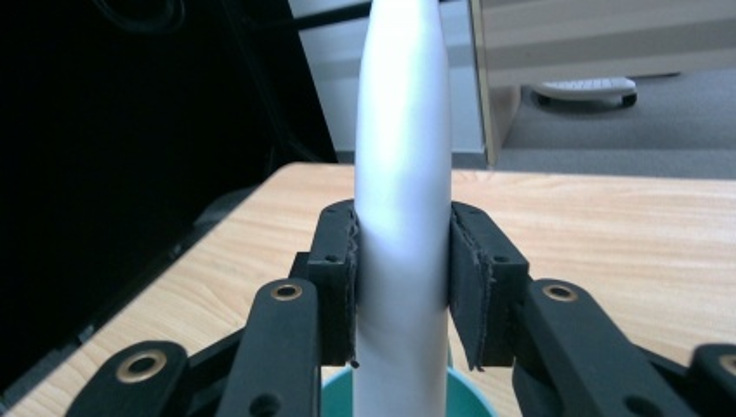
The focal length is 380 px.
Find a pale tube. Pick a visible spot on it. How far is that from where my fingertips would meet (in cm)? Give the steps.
Where the fingertips would meet: pixel (396, 237), depth ~ 11.2 cm
Pale tube: pixel (401, 150), depth ~ 8.7 cm
Forward = object depth - fingertip depth = 8.7 - 11.2 = -2.5 cm
Right of the fingertips ~ -0.1 cm
Down from the fingertips ~ -2.2 cm
Total distance = sqrt(forward**2 + right**2 + down**2) = sqrt((-2.5)**2 + (-0.1)**2 + (-2.2)**2) = 3.3 cm
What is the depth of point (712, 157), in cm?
117.8
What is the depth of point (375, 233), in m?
0.091
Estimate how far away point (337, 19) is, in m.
1.133
